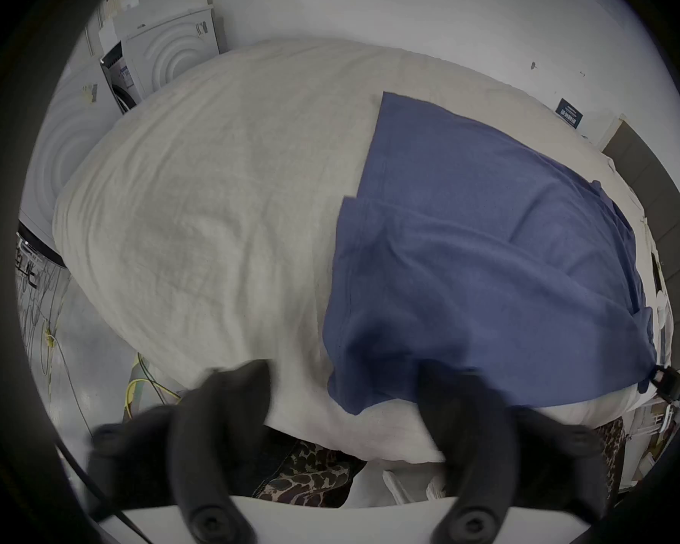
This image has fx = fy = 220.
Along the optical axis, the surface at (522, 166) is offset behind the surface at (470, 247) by 4.2 cm.
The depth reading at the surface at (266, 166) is 18.4 cm.
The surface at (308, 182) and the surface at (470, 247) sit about 14.9 cm from each other.
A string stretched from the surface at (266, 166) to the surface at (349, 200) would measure 9.2 cm.
